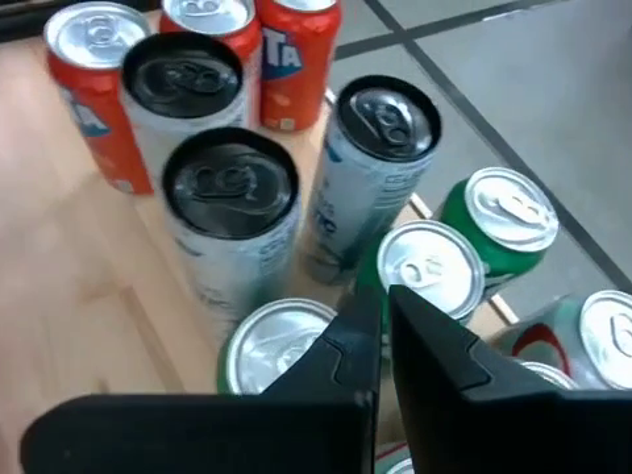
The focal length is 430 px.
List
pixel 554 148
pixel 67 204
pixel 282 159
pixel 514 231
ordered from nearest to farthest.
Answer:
1. pixel 282 159
2. pixel 514 231
3. pixel 67 204
4. pixel 554 148

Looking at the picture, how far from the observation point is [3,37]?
17.48 inches

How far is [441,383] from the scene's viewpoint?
63mm

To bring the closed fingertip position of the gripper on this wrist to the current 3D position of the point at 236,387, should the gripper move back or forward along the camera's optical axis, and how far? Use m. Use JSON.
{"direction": "forward", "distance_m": 0.062}

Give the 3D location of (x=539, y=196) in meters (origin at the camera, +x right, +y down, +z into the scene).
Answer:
(0.126, -0.023, 0.232)

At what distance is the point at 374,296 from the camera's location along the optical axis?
0.314ft

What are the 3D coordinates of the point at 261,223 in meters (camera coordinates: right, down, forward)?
(-0.020, -0.005, 0.167)

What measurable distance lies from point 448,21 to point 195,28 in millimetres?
2039

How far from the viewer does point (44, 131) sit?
407 mm

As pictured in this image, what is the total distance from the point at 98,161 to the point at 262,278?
0.181 meters

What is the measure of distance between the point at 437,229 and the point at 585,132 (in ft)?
6.333

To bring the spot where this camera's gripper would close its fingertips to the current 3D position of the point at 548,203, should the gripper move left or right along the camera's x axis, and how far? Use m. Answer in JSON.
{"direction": "right", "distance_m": 0.111}

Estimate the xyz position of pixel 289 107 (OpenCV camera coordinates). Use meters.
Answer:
(-0.021, -0.107, 0.355)

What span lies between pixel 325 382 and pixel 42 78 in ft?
1.608

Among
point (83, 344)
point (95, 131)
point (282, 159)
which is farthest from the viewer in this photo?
point (83, 344)

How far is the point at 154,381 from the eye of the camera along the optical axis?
0.321m

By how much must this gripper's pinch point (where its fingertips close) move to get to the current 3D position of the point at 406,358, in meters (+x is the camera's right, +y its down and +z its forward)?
(-0.002, 0.006, -0.025)

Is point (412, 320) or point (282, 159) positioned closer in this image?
point (412, 320)

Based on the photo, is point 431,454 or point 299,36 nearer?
point 431,454

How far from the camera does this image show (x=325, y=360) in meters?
0.067

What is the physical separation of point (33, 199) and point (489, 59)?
1.969 meters

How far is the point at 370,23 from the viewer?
186.5 cm

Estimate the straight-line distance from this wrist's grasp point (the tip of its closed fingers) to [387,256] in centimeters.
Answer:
9.8

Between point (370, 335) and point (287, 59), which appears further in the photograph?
point (287, 59)

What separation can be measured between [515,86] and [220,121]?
1.959 metres

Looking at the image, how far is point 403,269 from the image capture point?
0.201 m

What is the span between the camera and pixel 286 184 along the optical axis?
0.177 m
